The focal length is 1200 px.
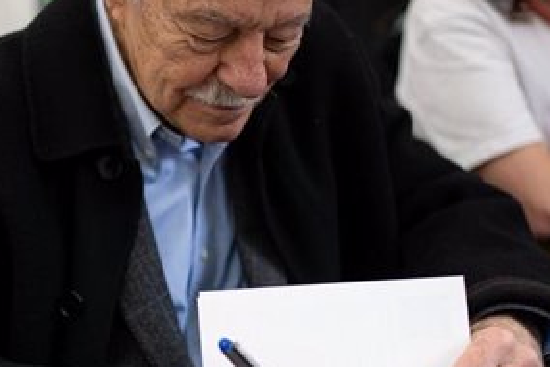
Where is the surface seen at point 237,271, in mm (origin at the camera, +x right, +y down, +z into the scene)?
(-49, 116, 1569)

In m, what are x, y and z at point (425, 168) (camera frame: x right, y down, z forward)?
(0.21, -0.02, 1.69)

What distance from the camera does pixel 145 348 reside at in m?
1.42

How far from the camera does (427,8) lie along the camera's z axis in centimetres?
229

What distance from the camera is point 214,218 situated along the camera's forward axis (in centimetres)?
155

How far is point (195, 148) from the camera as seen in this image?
58.5 inches

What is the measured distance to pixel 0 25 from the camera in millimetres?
3935

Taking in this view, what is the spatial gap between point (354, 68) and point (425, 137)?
0.70m

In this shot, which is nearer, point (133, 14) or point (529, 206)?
point (133, 14)

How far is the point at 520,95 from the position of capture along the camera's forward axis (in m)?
2.22

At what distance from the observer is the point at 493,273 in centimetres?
144

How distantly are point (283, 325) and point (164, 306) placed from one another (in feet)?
0.90

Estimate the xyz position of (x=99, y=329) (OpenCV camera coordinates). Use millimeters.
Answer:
(-207, 172, 1393)

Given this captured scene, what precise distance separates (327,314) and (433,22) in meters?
1.17

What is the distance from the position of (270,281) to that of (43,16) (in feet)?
1.45

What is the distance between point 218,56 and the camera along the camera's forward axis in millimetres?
1330

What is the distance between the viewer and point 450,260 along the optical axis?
59.1 inches

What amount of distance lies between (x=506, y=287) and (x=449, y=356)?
0.16 m

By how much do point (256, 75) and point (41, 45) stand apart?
274 millimetres
